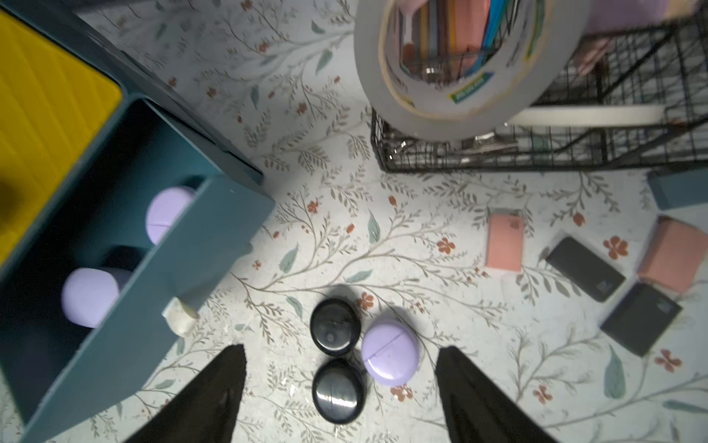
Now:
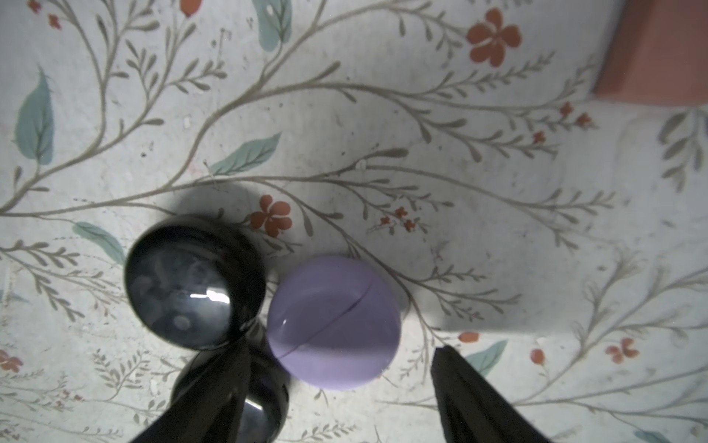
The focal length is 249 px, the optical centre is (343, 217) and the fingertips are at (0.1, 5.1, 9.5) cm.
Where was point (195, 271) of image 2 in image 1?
[340, 316]
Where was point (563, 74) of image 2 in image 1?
[472, 258]
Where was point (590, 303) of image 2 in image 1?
[514, 360]
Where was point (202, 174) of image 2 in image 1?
[341, 281]
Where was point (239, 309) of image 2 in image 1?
[352, 336]
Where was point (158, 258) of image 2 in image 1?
[326, 309]
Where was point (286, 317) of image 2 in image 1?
[369, 343]
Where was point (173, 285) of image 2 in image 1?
[331, 320]
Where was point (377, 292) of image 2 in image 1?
[407, 333]
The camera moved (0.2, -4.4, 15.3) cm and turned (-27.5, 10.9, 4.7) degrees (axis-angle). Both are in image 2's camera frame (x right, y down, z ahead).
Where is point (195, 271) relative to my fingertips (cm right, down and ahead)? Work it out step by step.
Same point in image 1: (340, 316)
Lens distortion: small
With the camera's turn undone = (340, 316) rotated by (27.5, -10.9, -4.7) degrees = (296, 194)
Disparity in x = 296 − 195 = 101 px
Pixels from centre = 296 − 343 = -47 px
Depth = (focal length × move right − pixels from centre × move ahead) ÷ disparity = (249 × 0.2 − (-47) × 15.3) ÷ 101 = (49.8 − (-719.1)) ÷ 101 = 768.9 ÷ 101 = 7.6 cm
Right of the camera = (x − centre x) × depth ÷ focal length = (195 − 343) × 7.6 ÷ 249 = -4.5 cm
Down from the camera = (y − centre y) × depth ÷ focal length = (271 − 217) × 7.6 ÷ 249 = 1.6 cm
Offset = (right, down, depth) − fingertips = (-4.5, 1.6, 7.6) − (0.1, 5.1, 9.5) = (-4.6, -3.5, -1.9) cm
Would the fingertips close on that exact spot? no
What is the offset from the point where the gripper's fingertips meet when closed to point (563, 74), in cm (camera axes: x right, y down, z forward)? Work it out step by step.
Same point in image 1: (472, 258)
Lens distortion: small
With the camera's turn undone = (472, 258) rotated by (27.5, -10.9, -4.7) degrees = (418, 128)
Disparity in x = 418 − 563 = -145 px
Pixels from centre = 418 − 343 = 75 px
Depth = (focal length × move right − pixels from centre × move ahead) ÷ disparity = (249 × 0.2 − 75 × 15.3) ÷ (-145) = (49.8 − 1147.5) ÷ (-145) = -1097.7 ÷ (-145) = 7.6 cm
Right of the camera ≈ 6.8 cm
Down from the camera ≈ -4.1 cm
Offset = (right, down, depth) − fingertips = (6.8, -4.1, 7.6) − (0.1, 5.1, 9.5) = (6.7, -9.2, -1.9) cm
Would the fingertips close on that exact spot? no
